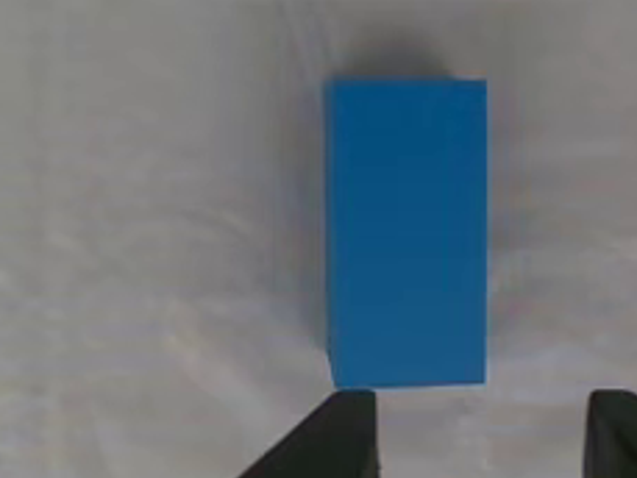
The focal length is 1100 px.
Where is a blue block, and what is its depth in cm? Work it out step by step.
Position in the image: (404, 137)
Opposite edges: (406, 81), (406, 384)
Apparent size = 384 − 81 = 303 px
True size ≈ 7.8 cm
Depth = focal length × true size ÷ apparent size = 1100 × 7.8 ÷ 303 = 28.3 cm
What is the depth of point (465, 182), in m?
0.28
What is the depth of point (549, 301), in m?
0.32
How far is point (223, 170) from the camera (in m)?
0.31
